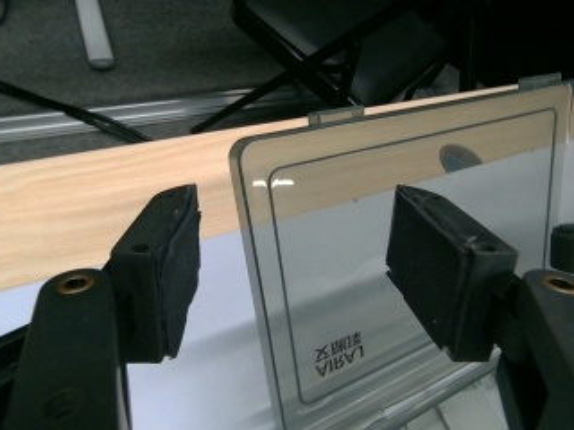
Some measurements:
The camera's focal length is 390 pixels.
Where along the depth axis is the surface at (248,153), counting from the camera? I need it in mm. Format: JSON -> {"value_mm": 129}
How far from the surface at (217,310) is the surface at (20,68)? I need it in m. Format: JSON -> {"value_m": 1.200}
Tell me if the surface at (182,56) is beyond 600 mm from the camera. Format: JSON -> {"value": true}
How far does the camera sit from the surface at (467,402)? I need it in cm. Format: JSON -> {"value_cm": 23.2}
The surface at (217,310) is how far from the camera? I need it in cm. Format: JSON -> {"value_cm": 22.0}
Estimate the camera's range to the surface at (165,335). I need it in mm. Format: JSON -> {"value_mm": 79}
